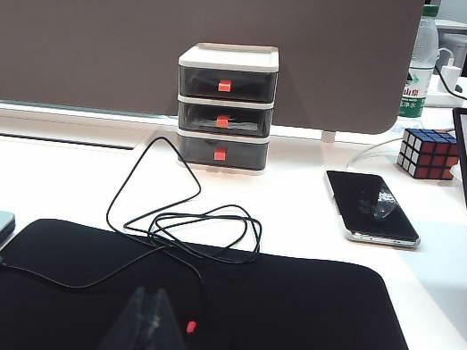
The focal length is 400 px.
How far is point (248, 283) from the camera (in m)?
0.355
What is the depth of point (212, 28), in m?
0.658
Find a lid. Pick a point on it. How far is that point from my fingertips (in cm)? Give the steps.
Where the fingertips would meet: pixel (151, 306), depth ~ 9.6 cm
Lid: pixel (205, 55), depth ~ 56.0 cm
Forward = object depth - fingertip depth = 56.0 - 9.6 = 46.4 cm
Right of the fingertips ~ 3.1 cm
Down from the fingertips ~ -16.6 cm
Straight-line distance = sqrt(forward**2 + right**2 + down**2) = sqrt(46.4**2 + 3.1**2 + (-16.6)**2) = 49.4 cm
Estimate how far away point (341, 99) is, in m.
0.664
